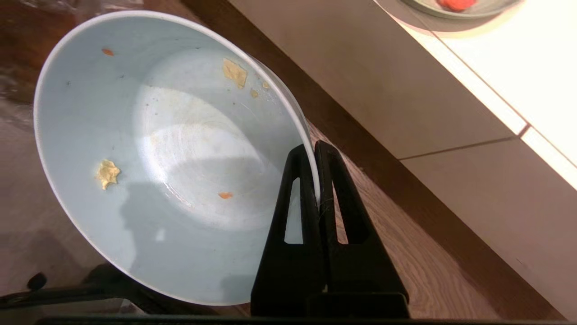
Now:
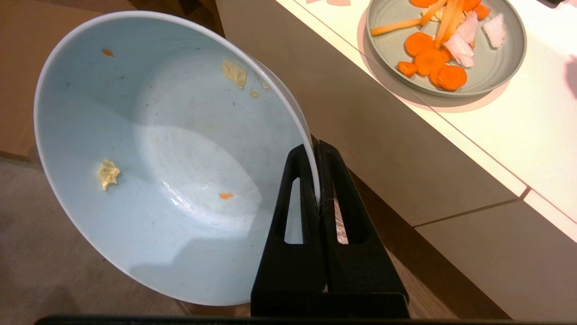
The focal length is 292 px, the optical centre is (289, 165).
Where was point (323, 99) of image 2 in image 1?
[307, 21]
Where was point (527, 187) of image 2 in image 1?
[527, 123]
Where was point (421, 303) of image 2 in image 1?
[401, 229]
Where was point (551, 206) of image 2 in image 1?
[548, 144]
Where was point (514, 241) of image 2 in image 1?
[501, 176]
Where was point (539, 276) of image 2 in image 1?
[519, 207]
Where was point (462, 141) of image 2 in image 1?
[465, 73]
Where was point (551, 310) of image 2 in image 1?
[522, 235]
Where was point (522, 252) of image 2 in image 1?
[506, 187]
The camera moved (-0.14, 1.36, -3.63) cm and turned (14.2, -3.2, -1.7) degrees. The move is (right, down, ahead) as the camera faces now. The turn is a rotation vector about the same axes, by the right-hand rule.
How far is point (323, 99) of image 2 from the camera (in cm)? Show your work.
Same point in image 1: (307, 21)
Lens distortion: small
With the camera's turn undone = (307, 21) rotated by (-14.2, 3.2, 1.7) degrees = (324, 103)
Shift in y = 103 − 99 = 4 px, too small to triangulate
Estimated depth ≈ 50.5 cm
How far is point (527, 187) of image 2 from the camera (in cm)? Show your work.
Same point in image 1: (527, 123)
Lens distortion: small
With the camera's turn undone = (527, 123) rotated by (-14.2, 3.2, 1.7) degrees = (555, 203)
Shift in x = 555 − 527 = 28 px
Pixels from centre = 555 − 289 = 266 px
Depth = (focal length × move right − pixels from centre × move ahead) / shift = (292 × (-0.14) − 266 × (-3.63)) / 28 = (-40.88 − (-965.58)) / 28 = 924.7 / 28 = 33.0 cm
